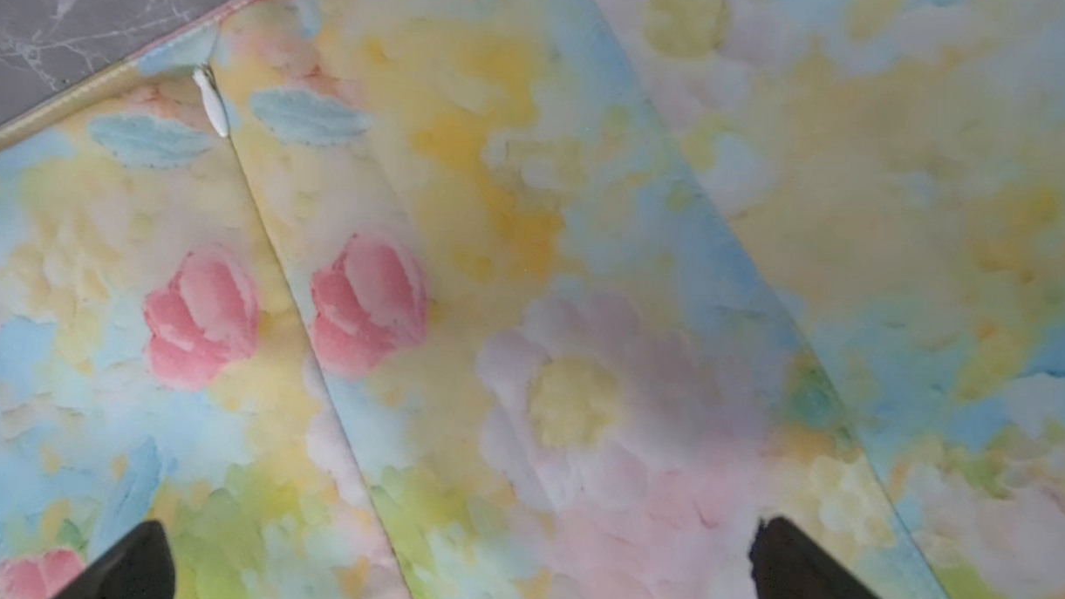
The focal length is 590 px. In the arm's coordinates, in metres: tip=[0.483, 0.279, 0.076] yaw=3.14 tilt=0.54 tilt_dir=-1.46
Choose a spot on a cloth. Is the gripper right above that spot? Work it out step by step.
Cloth: at (723, 193)
Where the gripper would land: (483, 443)
Error right in the image ≈ 0.063 m
Error up in the image ≈ 0.062 m
Image right, in the arm's axes = (cos(yaw), sin(yaw)) = (cos(3.14), sin(3.14)) = (-1.000, 0.002)
Image up, in the arm's axes = (-sin(yaw), cos(yaw)) = (-0.002, -1.000)
Move = error right × image right + error up × image up = 0.063 × (-1.000, 0.002) + 0.062 × (-0.002, -1.000) = (-0.063, -0.062) m
Goal = tip + move = (0.483, 0.279) + (-0.063, -0.062) = (0.420, 0.217) m
Length of the move = √((-0.063)² + (-0.062)²) = 0.088 m
Lined up (within 0.02 m)? 0.088 ≥ 0.02, so no
